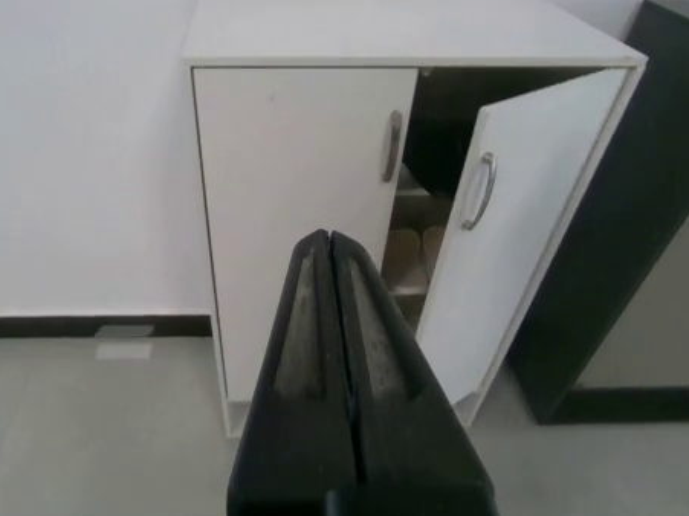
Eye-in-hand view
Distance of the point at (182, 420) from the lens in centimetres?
108.5 centimeters
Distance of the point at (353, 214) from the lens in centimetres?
74.7 centimeters
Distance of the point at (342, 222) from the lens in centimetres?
74.7 centimeters
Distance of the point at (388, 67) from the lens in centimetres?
61.6 centimeters
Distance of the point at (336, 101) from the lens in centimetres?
62.9 centimeters
